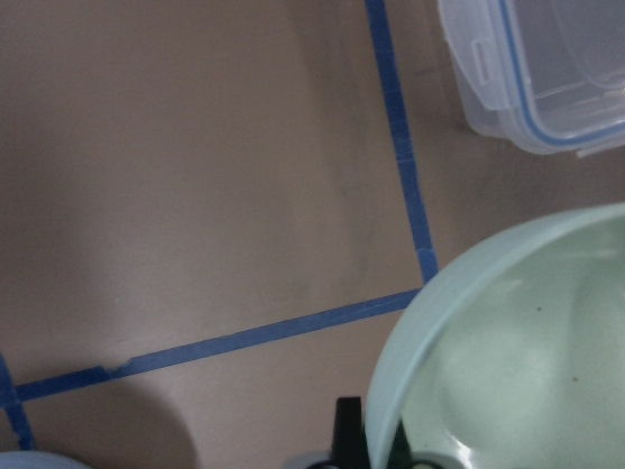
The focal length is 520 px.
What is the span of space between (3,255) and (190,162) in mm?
111

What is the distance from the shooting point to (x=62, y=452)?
0.302 m

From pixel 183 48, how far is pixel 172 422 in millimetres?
206

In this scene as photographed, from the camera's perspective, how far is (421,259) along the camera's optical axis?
0.960 feet

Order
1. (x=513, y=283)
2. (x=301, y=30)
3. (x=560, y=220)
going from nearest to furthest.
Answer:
1. (x=560, y=220)
2. (x=513, y=283)
3. (x=301, y=30)

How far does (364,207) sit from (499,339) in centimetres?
12.9

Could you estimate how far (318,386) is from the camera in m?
0.303

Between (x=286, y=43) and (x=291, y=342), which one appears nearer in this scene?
(x=286, y=43)

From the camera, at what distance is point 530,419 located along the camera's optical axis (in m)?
0.179

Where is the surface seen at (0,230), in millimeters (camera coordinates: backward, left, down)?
(-278, 164, -2)

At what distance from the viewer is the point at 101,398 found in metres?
0.297

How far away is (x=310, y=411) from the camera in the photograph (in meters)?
0.305

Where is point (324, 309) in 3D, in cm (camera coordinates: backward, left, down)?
(-29.5, -0.7, 4.2)

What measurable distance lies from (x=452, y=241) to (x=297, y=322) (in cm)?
9.8

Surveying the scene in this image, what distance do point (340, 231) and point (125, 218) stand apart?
11.5 centimetres

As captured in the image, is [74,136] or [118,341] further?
[118,341]

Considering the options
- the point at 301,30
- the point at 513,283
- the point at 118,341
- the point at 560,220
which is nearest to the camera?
the point at 560,220

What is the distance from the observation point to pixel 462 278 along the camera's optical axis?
13.3 centimetres

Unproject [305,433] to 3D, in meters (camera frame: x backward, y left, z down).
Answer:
(-0.308, 0.004, 0.118)

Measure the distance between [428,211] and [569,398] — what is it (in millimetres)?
133

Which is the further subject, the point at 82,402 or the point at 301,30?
the point at 82,402

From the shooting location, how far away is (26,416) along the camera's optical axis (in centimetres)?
29.7

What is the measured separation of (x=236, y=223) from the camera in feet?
0.930
